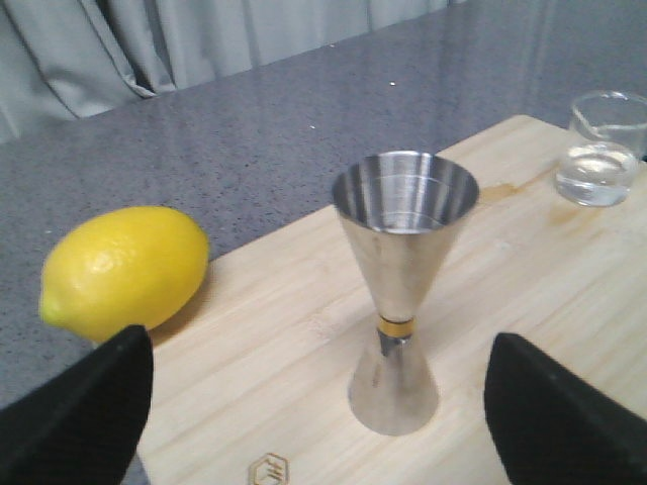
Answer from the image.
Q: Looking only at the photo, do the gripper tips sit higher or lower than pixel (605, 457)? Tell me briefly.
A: In the photo, the gripper tips appear higher than pixel (605, 457).
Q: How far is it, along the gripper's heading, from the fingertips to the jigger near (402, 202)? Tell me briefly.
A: 7.0 cm.
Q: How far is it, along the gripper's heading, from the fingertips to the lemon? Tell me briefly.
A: 11.7 cm.
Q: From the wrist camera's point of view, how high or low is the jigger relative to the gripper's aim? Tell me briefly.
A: Target offset 1.6 cm up.
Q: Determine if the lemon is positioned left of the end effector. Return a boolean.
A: true
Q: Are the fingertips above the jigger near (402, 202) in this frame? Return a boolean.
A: False.
